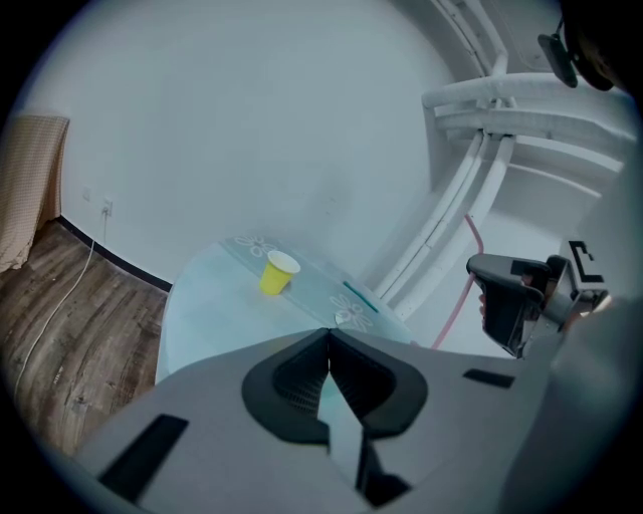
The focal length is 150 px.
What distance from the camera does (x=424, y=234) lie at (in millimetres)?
716

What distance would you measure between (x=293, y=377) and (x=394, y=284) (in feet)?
2.661

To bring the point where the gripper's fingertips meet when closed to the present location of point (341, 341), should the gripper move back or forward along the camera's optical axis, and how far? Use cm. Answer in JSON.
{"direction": "back", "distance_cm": 2.1}

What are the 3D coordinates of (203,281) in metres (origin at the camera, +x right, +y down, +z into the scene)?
(-0.207, 0.043, 0.220)

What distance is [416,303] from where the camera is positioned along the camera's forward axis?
25.18 inches

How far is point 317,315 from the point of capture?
1.112ft

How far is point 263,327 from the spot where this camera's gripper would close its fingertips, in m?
0.168

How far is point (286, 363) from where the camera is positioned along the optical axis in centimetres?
5.8

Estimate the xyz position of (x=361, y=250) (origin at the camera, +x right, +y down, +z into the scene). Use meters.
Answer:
(0.253, -0.041, 1.011)

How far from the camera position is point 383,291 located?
31.58 inches

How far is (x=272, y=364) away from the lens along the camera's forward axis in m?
0.056

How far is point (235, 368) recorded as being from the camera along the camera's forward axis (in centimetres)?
5.2

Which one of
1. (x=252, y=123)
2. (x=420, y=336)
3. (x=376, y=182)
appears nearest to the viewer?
(x=252, y=123)

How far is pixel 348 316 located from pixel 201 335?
35.1 centimetres

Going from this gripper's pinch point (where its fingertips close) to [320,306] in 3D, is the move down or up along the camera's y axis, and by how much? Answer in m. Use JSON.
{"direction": "down", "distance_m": 0.076}

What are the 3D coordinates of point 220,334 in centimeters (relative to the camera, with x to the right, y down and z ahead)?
(-13.9, 10.6, 16.7)

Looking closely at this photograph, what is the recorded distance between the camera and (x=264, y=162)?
619mm

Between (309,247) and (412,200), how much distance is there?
2.621 feet

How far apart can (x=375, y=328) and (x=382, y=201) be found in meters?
0.770

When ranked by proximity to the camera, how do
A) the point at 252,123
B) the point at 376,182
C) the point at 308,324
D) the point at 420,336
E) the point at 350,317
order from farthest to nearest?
1. the point at 376,182
2. the point at 420,336
3. the point at 252,123
4. the point at 350,317
5. the point at 308,324

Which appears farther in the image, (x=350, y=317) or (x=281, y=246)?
(x=281, y=246)

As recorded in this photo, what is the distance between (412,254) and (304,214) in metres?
0.613

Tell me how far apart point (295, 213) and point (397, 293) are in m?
0.681

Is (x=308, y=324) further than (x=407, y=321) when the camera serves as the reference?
No

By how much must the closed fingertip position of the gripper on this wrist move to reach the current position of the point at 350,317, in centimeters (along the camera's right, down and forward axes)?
(6.6, 12.1, 29.9)

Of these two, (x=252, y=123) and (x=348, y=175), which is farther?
(x=348, y=175)

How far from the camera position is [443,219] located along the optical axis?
654 millimetres
